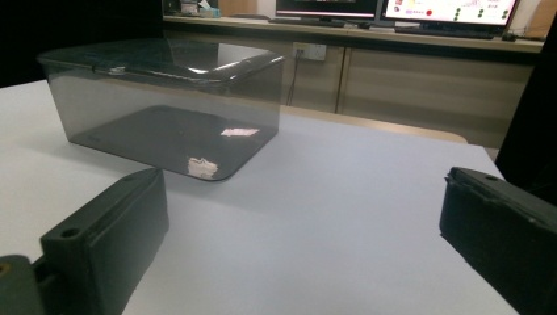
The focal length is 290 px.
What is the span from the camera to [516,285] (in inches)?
2.54

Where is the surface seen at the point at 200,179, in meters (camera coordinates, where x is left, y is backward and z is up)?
(0.077, -0.283, -0.022)

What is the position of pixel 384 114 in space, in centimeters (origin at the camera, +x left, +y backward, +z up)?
(-56.6, -151.6, 22.5)

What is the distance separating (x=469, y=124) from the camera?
4.588ft

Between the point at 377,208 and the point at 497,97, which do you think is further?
the point at 497,97

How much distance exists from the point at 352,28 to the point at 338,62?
0.22m

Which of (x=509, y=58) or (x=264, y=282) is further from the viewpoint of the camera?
(x=509, y=58)

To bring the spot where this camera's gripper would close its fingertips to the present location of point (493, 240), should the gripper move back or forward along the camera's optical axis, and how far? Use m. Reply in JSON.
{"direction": "back", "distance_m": 0.043}

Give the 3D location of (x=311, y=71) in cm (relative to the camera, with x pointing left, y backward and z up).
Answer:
(-18.0, -150.6, 45.2)

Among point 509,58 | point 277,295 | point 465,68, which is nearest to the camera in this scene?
point 277,295

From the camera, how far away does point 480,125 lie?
1.39 metres

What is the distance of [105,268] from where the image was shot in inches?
2.40

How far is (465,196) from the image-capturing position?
0.254ft

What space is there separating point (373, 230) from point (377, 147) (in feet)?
0.53

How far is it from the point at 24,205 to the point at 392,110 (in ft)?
4.99

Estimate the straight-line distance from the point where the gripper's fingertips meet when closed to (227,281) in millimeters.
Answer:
110

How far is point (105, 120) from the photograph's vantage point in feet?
0.98

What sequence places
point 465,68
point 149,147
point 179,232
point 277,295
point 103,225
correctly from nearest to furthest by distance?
point 103,225, point 277,295, point 179,232, point 149,147, point 465,68

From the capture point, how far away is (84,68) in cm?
27.3

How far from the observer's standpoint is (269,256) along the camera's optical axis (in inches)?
7.99

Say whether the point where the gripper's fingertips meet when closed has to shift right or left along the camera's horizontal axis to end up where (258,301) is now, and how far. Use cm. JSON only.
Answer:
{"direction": "left", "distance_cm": 2.1}

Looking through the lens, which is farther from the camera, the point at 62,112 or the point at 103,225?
the point at 62,112

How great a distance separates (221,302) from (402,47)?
3.572ft

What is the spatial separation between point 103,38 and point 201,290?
162.9 centimetres

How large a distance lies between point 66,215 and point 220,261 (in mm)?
138

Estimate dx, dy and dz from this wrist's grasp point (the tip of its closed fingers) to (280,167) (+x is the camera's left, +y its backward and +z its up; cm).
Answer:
(0.6, -19.9, -0.5)

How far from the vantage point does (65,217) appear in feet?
0.75
